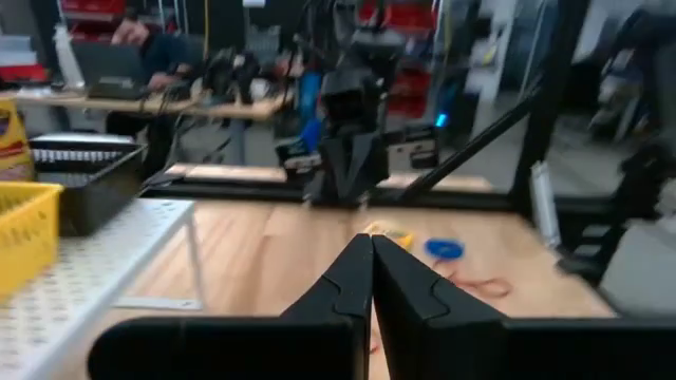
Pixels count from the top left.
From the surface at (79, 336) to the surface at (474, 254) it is 49cm.
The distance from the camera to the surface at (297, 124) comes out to 221cm.
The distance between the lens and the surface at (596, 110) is 341cm.
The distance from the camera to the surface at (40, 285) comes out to 23cm.
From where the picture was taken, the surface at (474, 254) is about 53cm away.
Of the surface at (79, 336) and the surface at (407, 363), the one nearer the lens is the surface at (407, 363).
